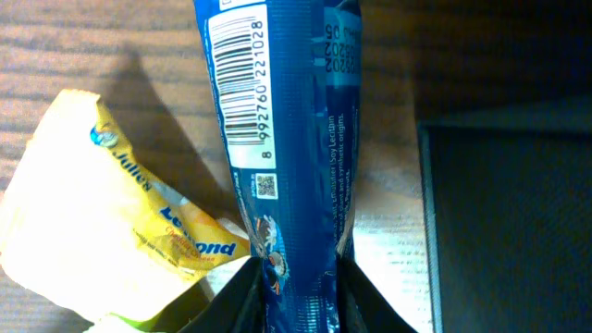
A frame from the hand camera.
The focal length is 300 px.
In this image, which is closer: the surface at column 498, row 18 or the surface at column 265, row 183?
That's the surface at column 265, row 183.
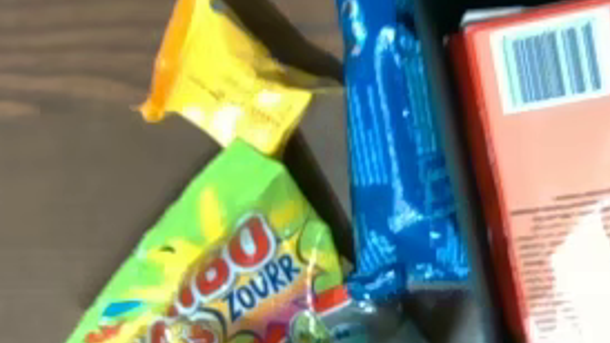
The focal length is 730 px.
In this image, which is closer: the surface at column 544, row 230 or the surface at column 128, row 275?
That's the surface at column 544, row 230.
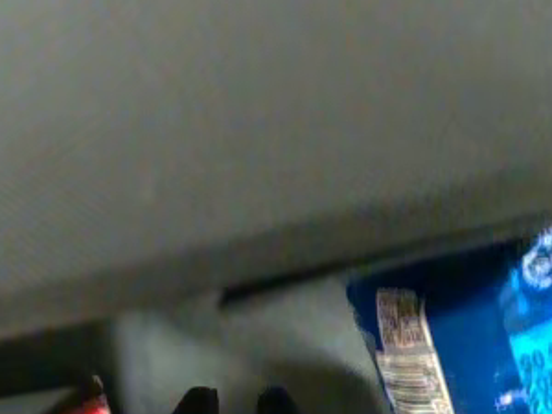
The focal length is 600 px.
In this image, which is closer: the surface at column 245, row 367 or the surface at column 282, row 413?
That's the surface at column 282, row 413.
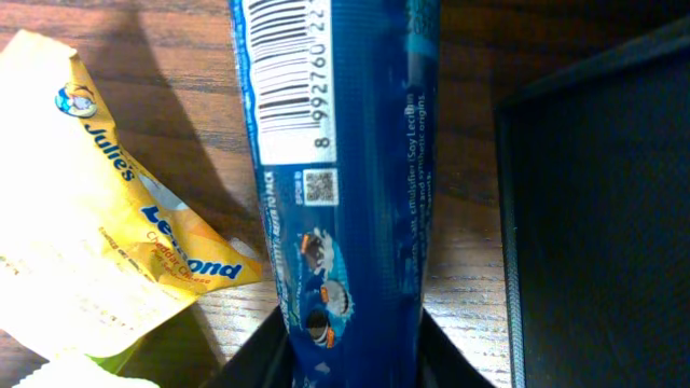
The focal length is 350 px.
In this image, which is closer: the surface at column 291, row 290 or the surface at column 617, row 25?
That's the surface at column 291, row 290.
